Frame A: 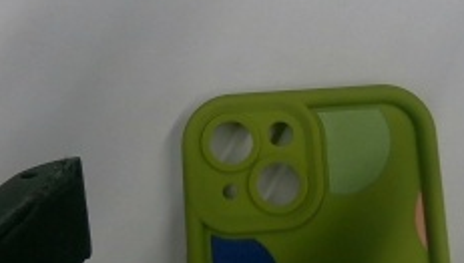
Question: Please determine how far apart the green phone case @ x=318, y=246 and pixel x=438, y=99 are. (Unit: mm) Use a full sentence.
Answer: Measured point to point, the green phone case @ x=318, y=246 and pixel x=438, y=99 are 63mm apart.

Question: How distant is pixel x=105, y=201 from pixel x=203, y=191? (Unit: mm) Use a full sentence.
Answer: The distance of pixel x=203, y=191 from pixel x=105, y=201 is about 35mm.

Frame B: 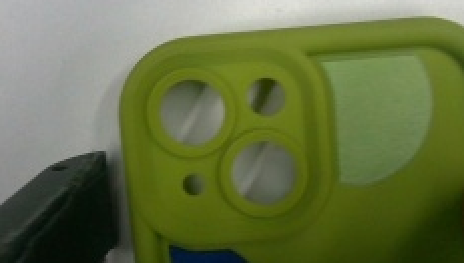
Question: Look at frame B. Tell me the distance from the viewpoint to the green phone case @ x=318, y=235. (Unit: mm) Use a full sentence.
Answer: The green phone case @ x=318, y=235 is at a depth of 89mm.

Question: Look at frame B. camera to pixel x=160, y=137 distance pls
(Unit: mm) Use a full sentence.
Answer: The distance from the camera to pixel x=160, y=137 is 87mm.

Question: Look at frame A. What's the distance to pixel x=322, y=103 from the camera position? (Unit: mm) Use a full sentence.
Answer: Pixel x=322, y=103 sits 128mm from the camera.

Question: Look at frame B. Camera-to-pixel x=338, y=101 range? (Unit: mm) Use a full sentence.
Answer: The range from the camera to pixel x=338, y=101 is 87mm.

